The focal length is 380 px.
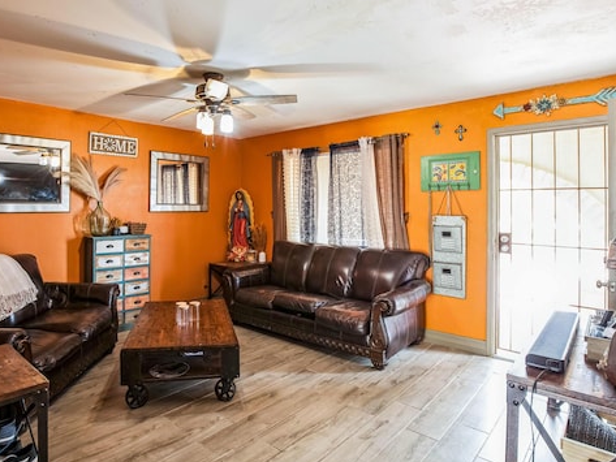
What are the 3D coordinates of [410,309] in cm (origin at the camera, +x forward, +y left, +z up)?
(377, -97, -74)

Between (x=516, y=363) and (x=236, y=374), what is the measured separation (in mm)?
1735

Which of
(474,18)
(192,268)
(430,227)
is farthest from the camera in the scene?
(192,268)

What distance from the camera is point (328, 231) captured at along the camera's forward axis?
4.85 metres

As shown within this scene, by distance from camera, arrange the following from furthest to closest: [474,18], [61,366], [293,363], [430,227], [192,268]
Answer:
[192,268] > [430,227] > [293,363] > [61,366] > [474,18]

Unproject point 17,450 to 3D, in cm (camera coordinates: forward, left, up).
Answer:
(176, 141, -107)

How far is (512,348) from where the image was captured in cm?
397

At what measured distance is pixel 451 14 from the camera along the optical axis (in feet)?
6.89

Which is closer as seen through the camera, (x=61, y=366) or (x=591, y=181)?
(x=61, y=366)

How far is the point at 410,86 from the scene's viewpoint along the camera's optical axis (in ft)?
11.0

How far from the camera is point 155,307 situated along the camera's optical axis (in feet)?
11.3

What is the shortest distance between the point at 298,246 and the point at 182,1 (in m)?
3.28

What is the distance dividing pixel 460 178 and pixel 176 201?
345 centimetres

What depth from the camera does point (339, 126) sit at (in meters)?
4.73

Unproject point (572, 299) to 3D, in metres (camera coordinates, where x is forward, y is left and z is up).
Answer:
(3.76, -2.42, -0.63)

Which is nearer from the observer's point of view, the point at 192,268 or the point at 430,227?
the point at 430,227

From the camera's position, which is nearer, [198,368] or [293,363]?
[198,368]

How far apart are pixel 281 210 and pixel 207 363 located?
9.17 ft

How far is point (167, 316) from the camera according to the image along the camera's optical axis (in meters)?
3.17

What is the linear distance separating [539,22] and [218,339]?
9.25 ft

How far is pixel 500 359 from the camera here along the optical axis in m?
3.67

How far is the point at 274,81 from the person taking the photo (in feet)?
10.1

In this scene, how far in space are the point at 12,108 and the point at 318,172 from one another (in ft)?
11.2
